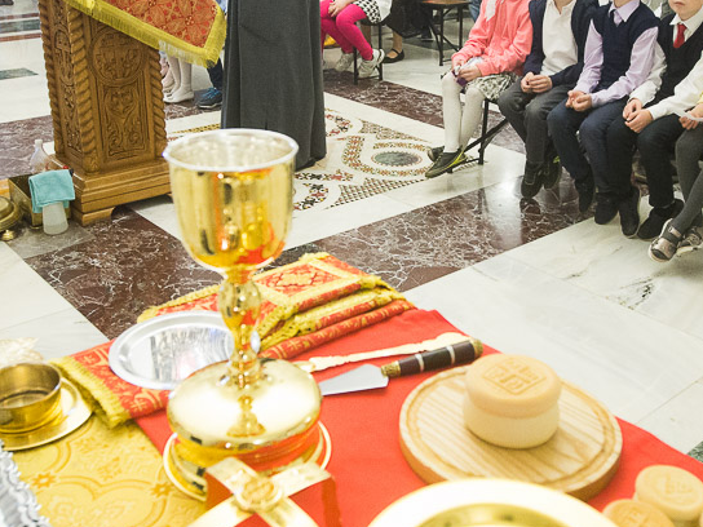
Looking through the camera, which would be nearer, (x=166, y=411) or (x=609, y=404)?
(x=166, y=411)

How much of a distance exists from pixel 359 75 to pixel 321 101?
8.28 feet

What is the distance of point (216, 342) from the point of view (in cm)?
141

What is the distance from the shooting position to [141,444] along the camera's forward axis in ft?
4.08

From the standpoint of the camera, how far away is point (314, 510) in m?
1.09

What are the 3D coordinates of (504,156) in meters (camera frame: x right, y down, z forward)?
(0.95, -0.67, 5.11)

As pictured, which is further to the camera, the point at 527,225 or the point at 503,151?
the point at 503,151

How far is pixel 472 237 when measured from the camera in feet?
12.9

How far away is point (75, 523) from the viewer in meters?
1.10

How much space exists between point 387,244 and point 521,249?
62cm

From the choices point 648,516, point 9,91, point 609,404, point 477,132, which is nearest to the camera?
point 648,516

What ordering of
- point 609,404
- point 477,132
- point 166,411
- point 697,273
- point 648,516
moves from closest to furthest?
point 648,516
point 166,411
point 609,404
point 697,273
point 477,132

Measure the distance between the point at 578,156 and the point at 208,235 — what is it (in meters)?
3.45

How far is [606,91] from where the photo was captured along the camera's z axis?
4.05 meters

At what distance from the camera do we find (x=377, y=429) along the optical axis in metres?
1.24

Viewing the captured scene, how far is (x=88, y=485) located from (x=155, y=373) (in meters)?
0.22

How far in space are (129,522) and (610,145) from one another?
3.35 meters

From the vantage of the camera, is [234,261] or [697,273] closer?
[234,261]

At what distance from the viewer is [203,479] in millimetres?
1118

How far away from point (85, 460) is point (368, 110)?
5065 mm

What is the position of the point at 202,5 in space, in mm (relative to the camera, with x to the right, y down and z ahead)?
(-708, -1232, 3936)

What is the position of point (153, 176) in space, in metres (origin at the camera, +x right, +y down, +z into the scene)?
(-0.98, -0.44, 4.15)

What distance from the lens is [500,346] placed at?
299 centimetres
